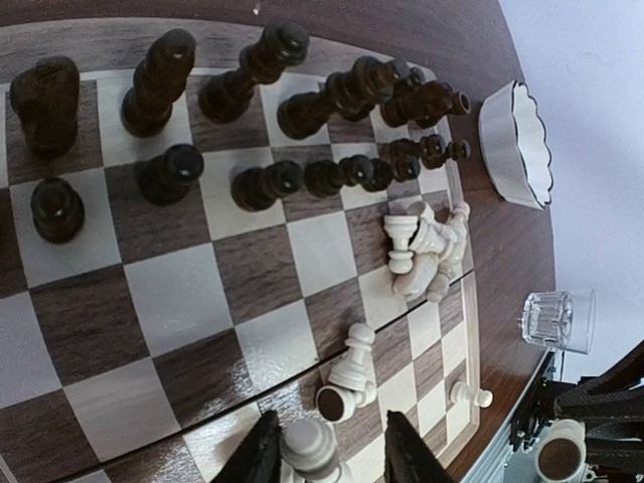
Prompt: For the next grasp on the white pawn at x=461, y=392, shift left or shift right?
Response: right

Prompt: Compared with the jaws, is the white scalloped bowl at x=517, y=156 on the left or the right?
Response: right

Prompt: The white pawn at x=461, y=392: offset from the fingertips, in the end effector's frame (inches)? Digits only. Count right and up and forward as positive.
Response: (3, -3, 3)

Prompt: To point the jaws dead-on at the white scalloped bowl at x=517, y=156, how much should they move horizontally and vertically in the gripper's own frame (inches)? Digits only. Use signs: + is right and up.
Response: (6, 2)

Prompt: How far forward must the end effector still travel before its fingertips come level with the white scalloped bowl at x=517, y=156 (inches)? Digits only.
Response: 8

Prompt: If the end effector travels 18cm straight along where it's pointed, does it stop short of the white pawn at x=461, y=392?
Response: no

